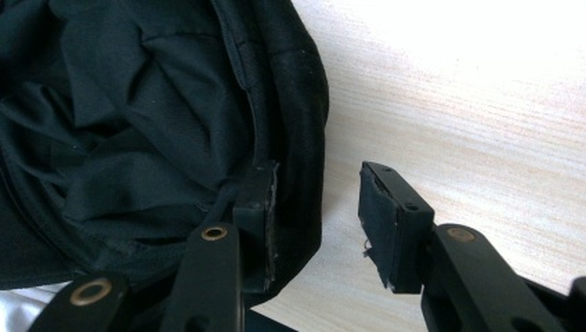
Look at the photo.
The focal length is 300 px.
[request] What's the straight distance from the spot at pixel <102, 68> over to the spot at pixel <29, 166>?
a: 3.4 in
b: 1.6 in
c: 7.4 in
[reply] a
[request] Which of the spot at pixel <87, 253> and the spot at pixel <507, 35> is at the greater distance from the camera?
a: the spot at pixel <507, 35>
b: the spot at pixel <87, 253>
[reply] b
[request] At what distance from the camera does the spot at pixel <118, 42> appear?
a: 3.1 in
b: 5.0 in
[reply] b
